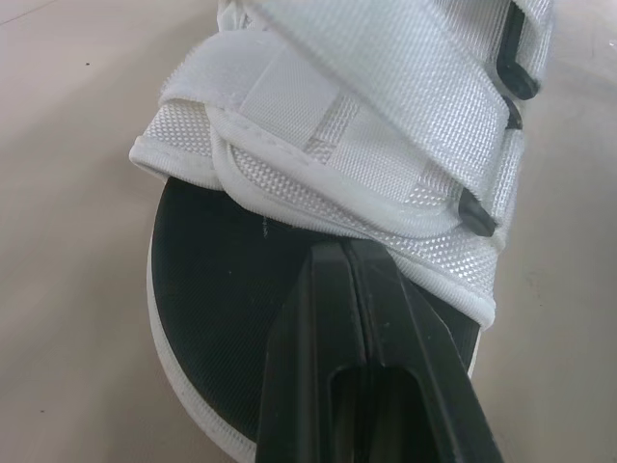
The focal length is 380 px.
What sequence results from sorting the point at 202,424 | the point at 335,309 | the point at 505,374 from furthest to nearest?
the point at 505,374
the point at 202,424
the point at 335,309

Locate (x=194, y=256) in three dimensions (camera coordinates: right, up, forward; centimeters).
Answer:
(-2.9, -0.6, 9.5)

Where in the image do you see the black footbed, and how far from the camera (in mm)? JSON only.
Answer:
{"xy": [211, 290], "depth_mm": 91}

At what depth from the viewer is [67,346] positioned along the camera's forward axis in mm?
102

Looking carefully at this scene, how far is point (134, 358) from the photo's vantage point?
0.331 feet

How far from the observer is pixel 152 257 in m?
0.10

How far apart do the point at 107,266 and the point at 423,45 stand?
10.7 centimetres

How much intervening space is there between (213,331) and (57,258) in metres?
0.07

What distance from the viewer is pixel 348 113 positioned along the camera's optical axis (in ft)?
0.30

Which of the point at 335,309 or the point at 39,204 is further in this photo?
the point at 39,204

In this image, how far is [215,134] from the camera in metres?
0.09

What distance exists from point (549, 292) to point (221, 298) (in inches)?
4.36

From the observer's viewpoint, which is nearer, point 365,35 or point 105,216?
point 365,35

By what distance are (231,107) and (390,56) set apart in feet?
0.12

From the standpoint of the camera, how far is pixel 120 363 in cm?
10.0

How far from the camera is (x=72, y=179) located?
14.0 centimetres

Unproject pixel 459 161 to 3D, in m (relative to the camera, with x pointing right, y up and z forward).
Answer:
(0.035, 0.016, 0.088)

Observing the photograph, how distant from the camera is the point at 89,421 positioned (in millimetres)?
92
